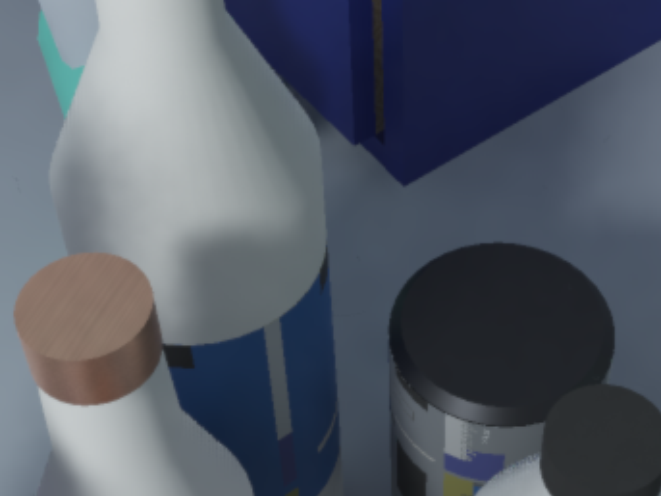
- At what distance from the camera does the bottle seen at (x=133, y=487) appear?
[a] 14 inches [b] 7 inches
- a
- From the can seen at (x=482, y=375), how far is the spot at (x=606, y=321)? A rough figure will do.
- 2 inches
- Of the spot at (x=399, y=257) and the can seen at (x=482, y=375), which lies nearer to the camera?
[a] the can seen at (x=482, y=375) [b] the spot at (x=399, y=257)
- a
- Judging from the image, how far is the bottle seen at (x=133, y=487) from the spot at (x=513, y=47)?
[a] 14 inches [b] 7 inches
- a
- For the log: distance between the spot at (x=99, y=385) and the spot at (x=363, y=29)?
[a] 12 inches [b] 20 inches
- a
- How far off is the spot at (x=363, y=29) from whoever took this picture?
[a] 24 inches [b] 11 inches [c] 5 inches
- a
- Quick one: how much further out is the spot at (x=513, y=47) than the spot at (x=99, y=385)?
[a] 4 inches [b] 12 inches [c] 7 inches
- b
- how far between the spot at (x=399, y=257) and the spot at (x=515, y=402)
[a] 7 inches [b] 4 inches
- a
